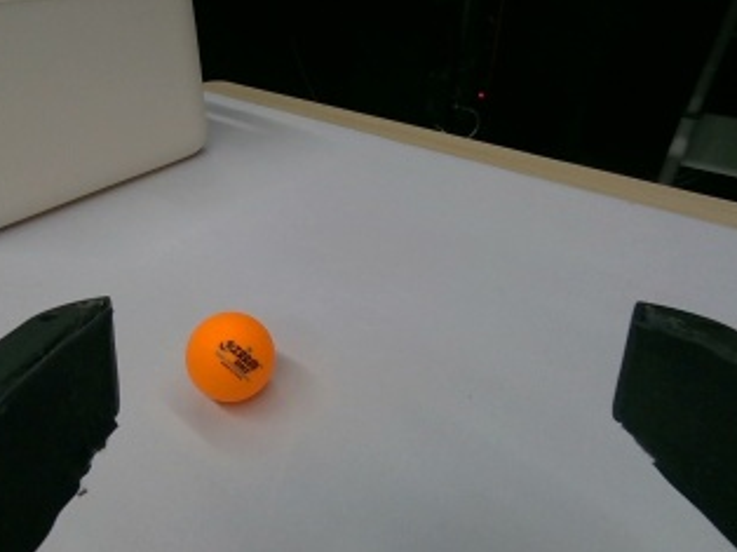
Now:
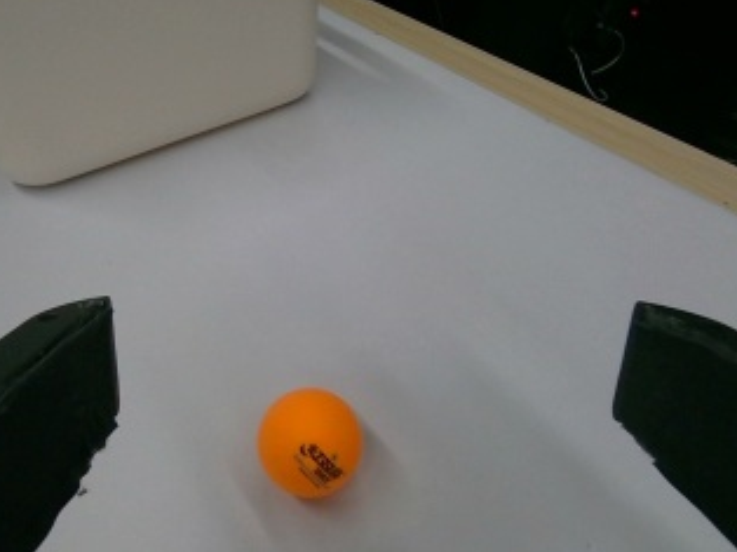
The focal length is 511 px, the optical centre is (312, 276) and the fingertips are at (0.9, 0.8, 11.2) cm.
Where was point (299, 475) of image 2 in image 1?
[221, 369]
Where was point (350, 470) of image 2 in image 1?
[267, 369]
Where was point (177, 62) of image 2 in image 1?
[84, 124]
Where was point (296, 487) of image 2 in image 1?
[221, 389]
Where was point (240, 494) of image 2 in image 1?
[174, 415]
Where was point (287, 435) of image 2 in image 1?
[208, 340]
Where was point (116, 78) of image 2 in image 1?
[31, 138]
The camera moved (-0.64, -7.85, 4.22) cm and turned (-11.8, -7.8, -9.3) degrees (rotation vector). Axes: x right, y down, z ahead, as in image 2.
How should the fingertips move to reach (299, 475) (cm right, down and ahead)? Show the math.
Match in image 1: (221, 369)
Lens distortion: small
Without the rotation = (221, 369) rotated by (11.8, 7.8, 9.3) degrees = (287, 253)
Disparity in y = 253 - 475 = -222 px
Pixels from centre = 253 - 276 = -23 px
Depth = (focal length · move down - pixels from centre · move ahead) / disparity = (511 · (-7.85) - (-23) · 4.22) / (-222) = (-4011.35 - (-97.06)) / (-222) = -3914.29 / (-222) = 17.6 cm
Right of the camera = (x - centre x) · depth / focal length = (299 - 312) · 17.6 / 511 = -0.4 cm
Down from the camera = (y - centre y) · depth / focal length = (475 - 276) · 17.6 / 511 = 6.9 cm
From the fingertips = (right, down, depth) - fingertips = (-0.4, 6.9, 17.6) - (0.9, 0.8, 11.2) = (-1.3, 6.1, 6.4) cm
If I closed now, would that point be between the fingertips? no
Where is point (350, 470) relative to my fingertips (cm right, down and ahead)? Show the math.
Match in image 1: (267, 369)
Lens distortion: small
Without the rotation = (267, 369) rotated by (11.8, 7.8, 9.3) degrees = (331, 260)
Disparity in y = 260 - 470 = -210 px
Pixels from centre = 260 - 276 = -16 px
Depth = (focal length · move down - pixels from centre · move ahead) / disparity = (511 · (-7.85) - (-16) · 4.22) / (-210) = (-4011.35 - (-67.52)) / (-210) = -3943.83 / (-210) = 18.8 cm
Right of the camera = (x - centre x) · depth / focal length = (350 - 312) · 18.8 / 511 = 1.4 cm
Down from the camera = (y - centre y) · depth / focal length = (470 - 276) · 18.8 / 511 = 7.1 cm
From the fingertips = (right, down, depth) - fingertips = (1.4, 7.1, 18.8) - (0.9, 0.8, 11.2) = (0.5, 6.3, 7.6) cm
If I closed now, would that point be between the fingertips? no
